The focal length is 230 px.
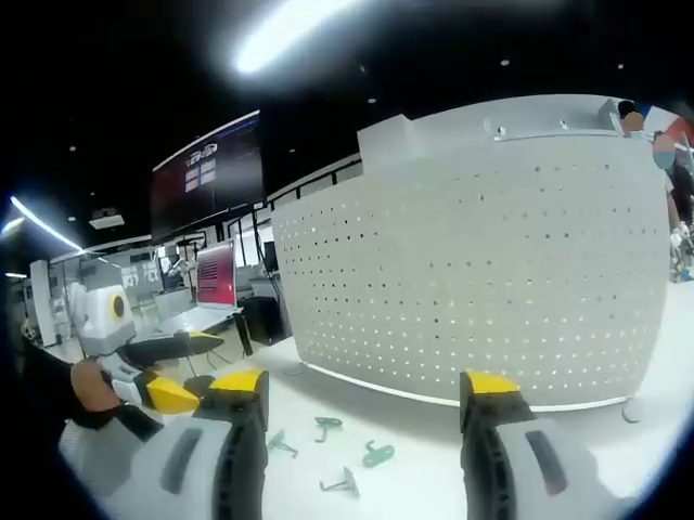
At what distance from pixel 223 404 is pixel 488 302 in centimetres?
28.2

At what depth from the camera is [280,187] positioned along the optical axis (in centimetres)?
483.0

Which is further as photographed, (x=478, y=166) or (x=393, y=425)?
(x=393, y=425)

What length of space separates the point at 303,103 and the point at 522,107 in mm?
2611

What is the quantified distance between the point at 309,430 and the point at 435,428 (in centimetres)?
19.3

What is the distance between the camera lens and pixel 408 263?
309mm

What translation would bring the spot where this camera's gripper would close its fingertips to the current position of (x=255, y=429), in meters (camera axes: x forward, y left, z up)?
(-0.064, 0.051, -0.006)

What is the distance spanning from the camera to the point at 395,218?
1.008 ft

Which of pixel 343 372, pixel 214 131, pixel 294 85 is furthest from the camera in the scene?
pixel 294 85

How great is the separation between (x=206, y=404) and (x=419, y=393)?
352 millimetres

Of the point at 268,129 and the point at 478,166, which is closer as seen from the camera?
the point at 478,166

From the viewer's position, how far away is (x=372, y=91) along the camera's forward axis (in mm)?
2066

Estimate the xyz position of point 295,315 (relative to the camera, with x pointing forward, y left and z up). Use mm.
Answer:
(492, 146, -111)

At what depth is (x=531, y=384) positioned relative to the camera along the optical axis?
8.66 inches

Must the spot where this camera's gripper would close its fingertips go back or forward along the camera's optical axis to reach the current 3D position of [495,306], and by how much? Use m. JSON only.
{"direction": "forward", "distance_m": 0.119}

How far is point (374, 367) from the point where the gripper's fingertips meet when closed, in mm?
283

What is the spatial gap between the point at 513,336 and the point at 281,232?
0.461m

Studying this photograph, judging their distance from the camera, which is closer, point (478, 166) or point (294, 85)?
point (478, 166)

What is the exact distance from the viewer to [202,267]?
31.50 inches

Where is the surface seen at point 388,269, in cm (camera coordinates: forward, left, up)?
(32.9, -4.1, -0.4)

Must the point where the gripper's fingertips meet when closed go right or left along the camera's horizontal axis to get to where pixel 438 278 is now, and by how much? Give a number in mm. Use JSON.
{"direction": "right", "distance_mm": 90}

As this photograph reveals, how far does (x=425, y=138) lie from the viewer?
2488 millimetres

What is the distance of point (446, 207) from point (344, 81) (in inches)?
99.76

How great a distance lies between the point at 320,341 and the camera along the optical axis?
18.00 inches

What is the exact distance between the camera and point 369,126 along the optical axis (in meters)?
2.802

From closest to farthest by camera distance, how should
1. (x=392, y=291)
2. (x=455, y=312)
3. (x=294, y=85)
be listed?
(x=455, y=312) → (x=392, y=291) → (x=294, y=85)

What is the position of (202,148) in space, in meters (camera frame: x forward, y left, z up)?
(0.603, 0.574, 0.426)
